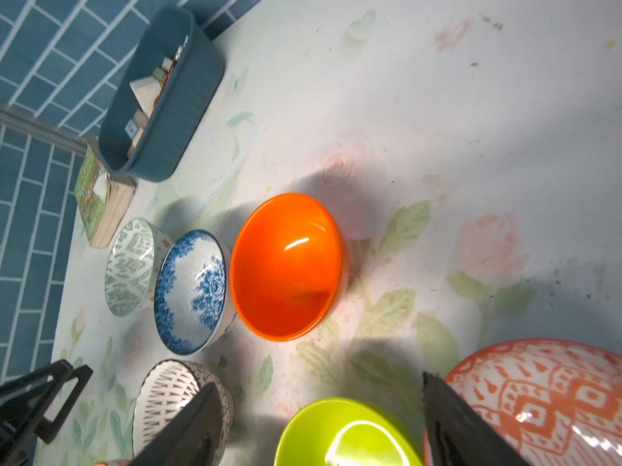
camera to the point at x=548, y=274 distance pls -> 170mm.
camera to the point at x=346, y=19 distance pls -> 319mm.
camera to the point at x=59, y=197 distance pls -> 656mm.
